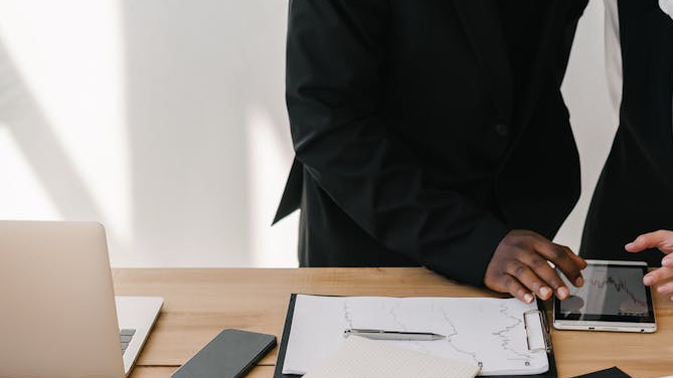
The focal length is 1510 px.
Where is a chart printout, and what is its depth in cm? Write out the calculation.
Pixel: (444, 317)
Edges: (293, 323), (544, 353)
Size in the image = √((544 − 293)² + (353 − 323)²) = 253 px
True size ≈ 29.3 cm
Distance from the camera = focal length × true size / size in the image = 1510 × 29.3 / 253 = 174.9 cm
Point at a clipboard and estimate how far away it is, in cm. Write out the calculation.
Pixel: (518, 336)
Edges: (283, 332), (550, 338)
Size in the image = √((550 − 283)² + (338 − 332)²) = 267 px
True size ≈ 30.5 cm
Distance from the camera = focal length × true size / size in the image = 1510 × 30.5 / 267 = 172.5 cm
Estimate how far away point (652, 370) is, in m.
1.67
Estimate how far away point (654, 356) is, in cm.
170.6
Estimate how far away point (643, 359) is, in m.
1.70
